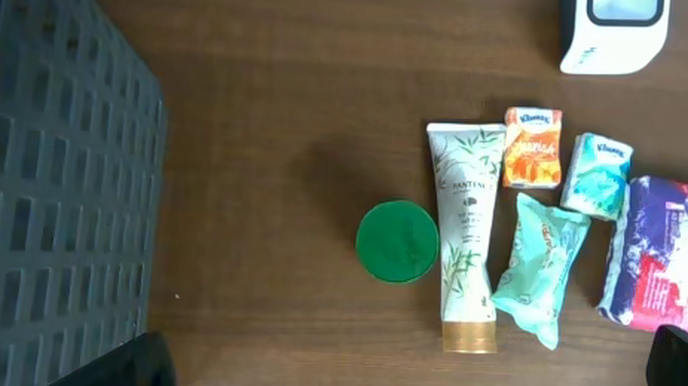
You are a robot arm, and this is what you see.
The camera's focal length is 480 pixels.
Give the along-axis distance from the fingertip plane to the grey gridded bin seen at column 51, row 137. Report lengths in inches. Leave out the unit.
7.2
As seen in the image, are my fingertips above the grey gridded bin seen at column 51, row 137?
no
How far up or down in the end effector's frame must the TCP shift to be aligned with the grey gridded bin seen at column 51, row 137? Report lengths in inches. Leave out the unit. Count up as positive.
-0.9
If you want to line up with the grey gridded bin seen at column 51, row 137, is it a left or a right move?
left
